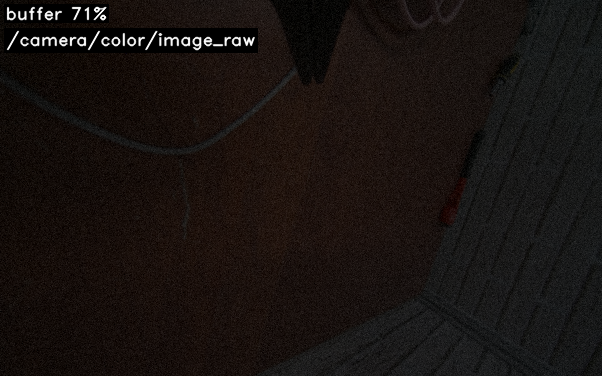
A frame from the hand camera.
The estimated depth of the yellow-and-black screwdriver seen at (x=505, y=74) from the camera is 17.9 inches.
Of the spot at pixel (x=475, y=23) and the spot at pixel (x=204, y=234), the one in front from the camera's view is the spot at pixel (x=204, y=234).
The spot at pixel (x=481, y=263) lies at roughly 22.4 inches from the camera.
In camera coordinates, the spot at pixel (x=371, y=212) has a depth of 11.8 inches.
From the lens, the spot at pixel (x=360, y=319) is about 14.9 inches away.
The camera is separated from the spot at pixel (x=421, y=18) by 9.9 inches.
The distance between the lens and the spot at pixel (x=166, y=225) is 5.5 inches.
